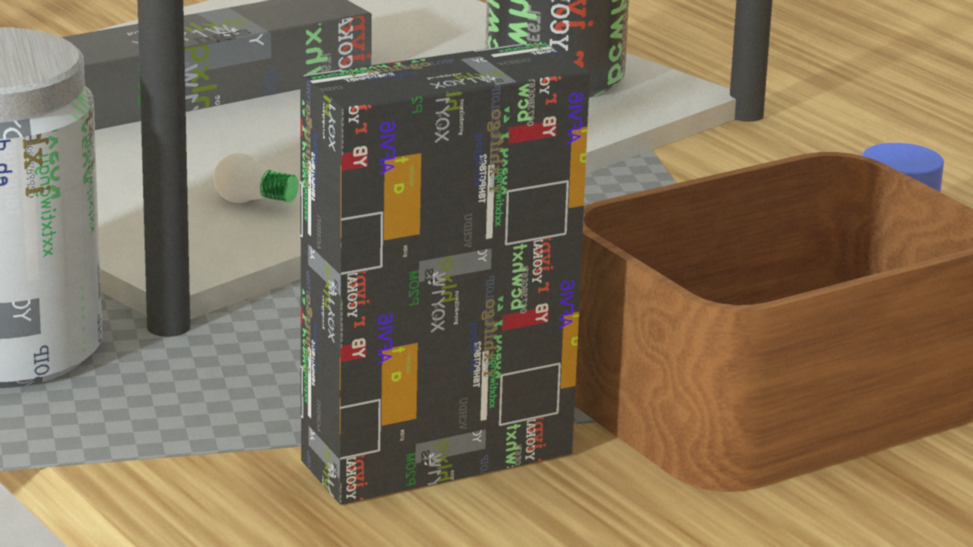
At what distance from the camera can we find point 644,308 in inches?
41.06

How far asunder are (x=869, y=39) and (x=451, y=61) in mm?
596

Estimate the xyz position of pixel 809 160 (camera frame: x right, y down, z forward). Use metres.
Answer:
(0.143, -0.050, 1.154)

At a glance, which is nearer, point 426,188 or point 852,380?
point 426,188

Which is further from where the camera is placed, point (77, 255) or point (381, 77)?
point (77, 255)

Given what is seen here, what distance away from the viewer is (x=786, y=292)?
3.862 feet

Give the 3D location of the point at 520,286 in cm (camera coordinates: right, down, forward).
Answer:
(1.3, 0.5, 102.0)

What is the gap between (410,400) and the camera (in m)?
1.017

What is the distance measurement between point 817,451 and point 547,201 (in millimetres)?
156

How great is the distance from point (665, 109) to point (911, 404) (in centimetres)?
35.8

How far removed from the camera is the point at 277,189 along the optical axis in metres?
1.245

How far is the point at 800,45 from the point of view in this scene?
1.531 metres

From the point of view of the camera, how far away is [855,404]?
1.058 metres

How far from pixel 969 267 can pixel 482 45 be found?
1.561 feet

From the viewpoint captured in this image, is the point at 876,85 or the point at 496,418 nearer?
the point at 496,418

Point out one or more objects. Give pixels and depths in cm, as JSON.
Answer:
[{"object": "bin", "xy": [787, 354], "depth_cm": 102.5}, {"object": "bulb", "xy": [252, 180], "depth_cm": 124.8}]

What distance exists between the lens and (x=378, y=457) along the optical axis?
1.021m

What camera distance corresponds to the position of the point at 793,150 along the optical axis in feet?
4.526
